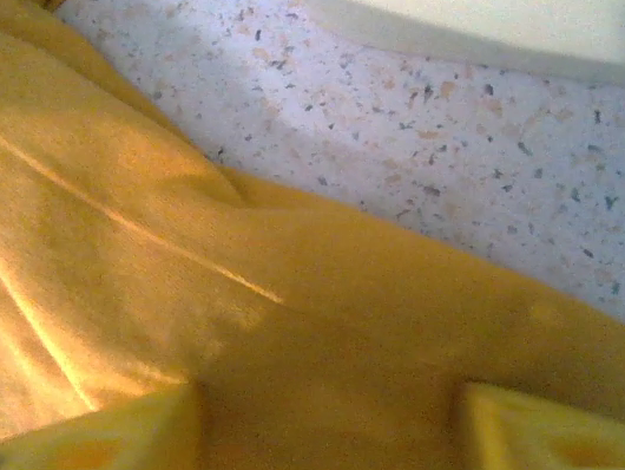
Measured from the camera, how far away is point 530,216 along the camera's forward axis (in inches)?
3.93

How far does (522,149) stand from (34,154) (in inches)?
4.22

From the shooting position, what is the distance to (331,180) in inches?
4.27

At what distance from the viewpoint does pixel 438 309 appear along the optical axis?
0.302 feet

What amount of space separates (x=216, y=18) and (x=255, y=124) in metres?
0.03

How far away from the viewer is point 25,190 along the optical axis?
0.10 metres

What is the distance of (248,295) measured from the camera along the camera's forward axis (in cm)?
9.7

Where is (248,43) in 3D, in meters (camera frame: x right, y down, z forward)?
(-0.016, -0.047, 0.112)

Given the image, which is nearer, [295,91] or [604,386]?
[604,386]

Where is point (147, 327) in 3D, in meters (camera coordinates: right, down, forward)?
(-0.036, 0.020, 0.102)

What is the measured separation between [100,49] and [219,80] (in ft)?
0.11

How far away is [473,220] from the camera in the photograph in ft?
0.34

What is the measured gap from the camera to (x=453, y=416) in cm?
9.4

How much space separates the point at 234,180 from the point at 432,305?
0.05 m

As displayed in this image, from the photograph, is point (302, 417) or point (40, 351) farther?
point (40, 351)

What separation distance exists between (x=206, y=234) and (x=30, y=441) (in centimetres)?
4.7

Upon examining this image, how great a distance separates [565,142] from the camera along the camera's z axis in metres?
0.10

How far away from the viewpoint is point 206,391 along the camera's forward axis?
0.328 ft

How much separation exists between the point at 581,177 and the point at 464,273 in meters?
0.03

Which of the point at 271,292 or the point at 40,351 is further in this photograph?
the point at 40,351

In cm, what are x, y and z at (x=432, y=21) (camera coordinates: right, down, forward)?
(2.4, -4.3, 9.3)
